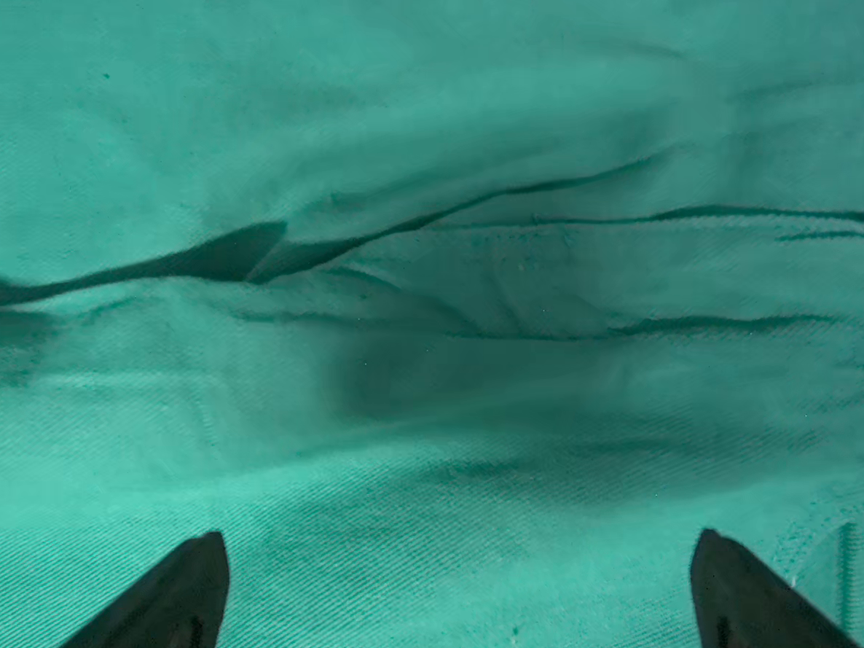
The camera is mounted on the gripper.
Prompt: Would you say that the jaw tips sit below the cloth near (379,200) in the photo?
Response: Yes

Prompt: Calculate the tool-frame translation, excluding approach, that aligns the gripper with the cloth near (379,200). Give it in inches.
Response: Left: 0.9in; up: 1.5in

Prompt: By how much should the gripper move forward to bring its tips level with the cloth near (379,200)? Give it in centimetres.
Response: About 8.3cm

